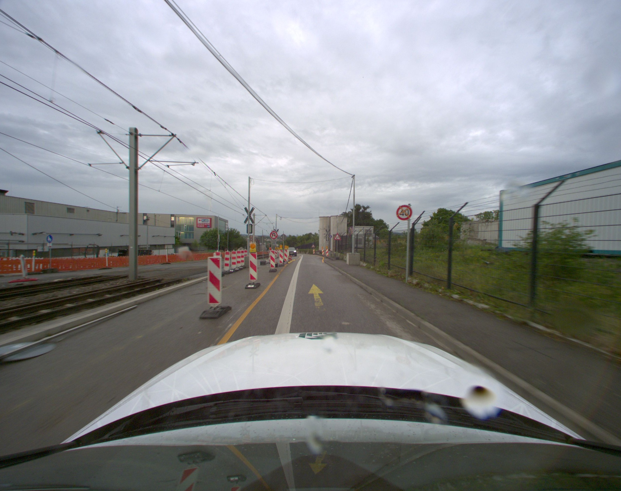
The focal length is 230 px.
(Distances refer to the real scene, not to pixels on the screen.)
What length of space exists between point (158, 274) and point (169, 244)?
2340 inches

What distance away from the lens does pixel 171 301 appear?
6516 millimetres

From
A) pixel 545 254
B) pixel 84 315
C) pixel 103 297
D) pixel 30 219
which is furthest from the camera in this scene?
pixel 30 219

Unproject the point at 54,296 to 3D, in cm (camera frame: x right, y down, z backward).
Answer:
(-785, 157, -701)

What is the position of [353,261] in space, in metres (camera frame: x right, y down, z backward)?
(2.88, 1.25, -17.30)

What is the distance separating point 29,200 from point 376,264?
204 ft

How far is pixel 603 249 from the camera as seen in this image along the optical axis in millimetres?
7229

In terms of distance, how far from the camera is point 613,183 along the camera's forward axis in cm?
704

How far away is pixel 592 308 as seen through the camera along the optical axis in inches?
163

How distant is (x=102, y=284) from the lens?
9.98 meters

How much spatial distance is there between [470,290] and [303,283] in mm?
5705

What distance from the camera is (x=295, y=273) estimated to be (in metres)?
13.0

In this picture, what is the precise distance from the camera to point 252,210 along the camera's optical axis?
57.7 ft

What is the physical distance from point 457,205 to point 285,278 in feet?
24.1

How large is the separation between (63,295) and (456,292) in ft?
38.8

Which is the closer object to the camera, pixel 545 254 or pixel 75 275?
pixel 545 254

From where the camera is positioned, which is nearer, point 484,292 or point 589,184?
point 484,292

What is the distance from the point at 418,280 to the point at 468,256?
14.2 feet

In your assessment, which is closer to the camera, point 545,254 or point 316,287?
point 545,254

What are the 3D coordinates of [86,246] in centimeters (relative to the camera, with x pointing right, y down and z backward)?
(-3734, 37, -3806)

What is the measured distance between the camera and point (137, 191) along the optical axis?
465 inches

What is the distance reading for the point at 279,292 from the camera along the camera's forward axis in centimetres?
779

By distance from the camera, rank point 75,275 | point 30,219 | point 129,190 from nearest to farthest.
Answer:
point 129,190 < point 75,275 < point 30,219
